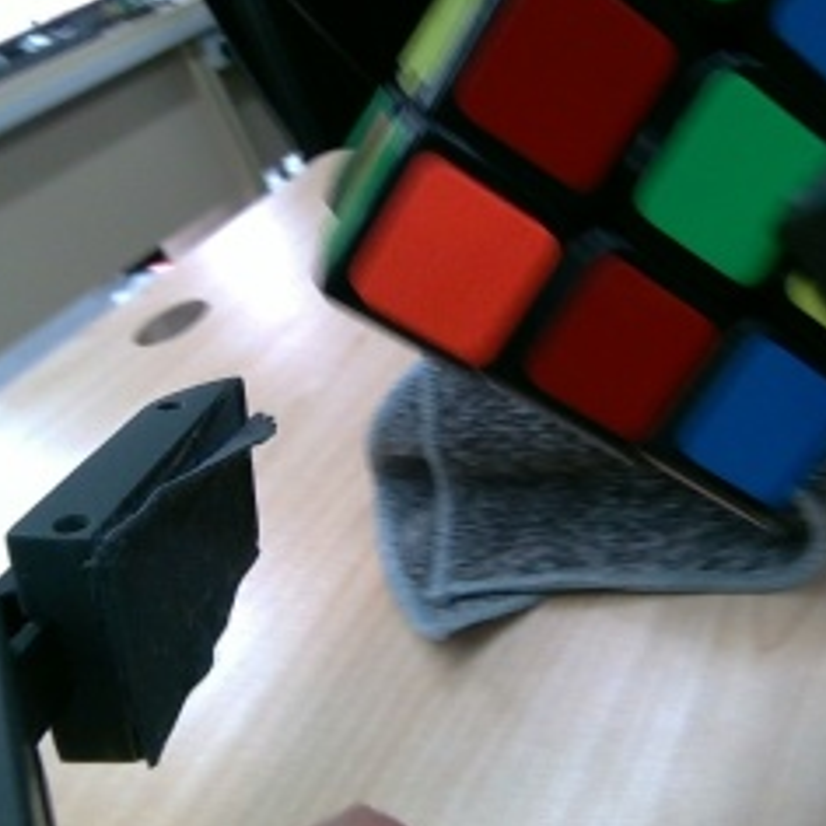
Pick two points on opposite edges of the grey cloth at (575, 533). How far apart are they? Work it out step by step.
Real size ≈ 13.1 cm
Opposite edges: (376, 485), (791, 587)
Size in the image = √((791 - 376)² + (587 - 485)²) = 427 px
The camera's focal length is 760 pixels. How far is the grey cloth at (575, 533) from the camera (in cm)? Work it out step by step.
Depth = focal length × real size / size in the image = 760 × 13.1 / 427 = 23.3 cm
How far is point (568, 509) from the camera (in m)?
0.23
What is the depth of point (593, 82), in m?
0.07
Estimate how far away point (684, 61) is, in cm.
7.2
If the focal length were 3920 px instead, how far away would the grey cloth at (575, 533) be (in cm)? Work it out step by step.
Depth = focal length × real size / size in the image = 3920 × 13.1 / 427 = 120.3 cm
